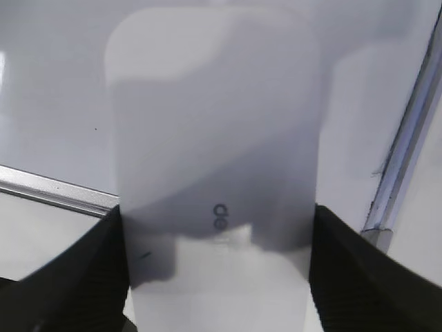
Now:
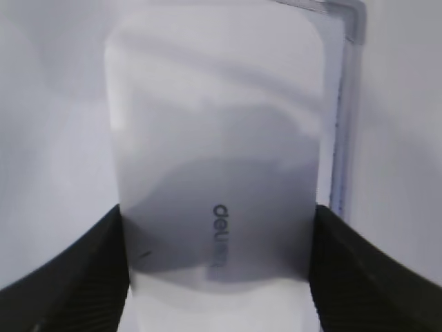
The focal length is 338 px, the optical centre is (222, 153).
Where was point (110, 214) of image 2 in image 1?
on the gripper
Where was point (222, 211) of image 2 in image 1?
moved
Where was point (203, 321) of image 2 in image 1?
out of view
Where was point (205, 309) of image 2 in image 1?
out of view
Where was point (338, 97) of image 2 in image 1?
out of view
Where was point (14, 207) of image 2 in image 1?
out of view
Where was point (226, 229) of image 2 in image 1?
moved
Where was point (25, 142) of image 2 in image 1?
out of view
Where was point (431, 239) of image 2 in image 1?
out of view
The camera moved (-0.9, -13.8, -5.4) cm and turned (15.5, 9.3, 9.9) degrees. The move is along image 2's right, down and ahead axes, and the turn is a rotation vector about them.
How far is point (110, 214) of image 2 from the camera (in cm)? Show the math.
Match in image 1: it moves with the camera, so can't triangulate
Estimated depth ≈ 10.8 cm
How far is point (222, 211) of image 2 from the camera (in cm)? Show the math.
Match in image 1: it moved, so can't triangulate
Estimated depth ≈ 10.3 cm
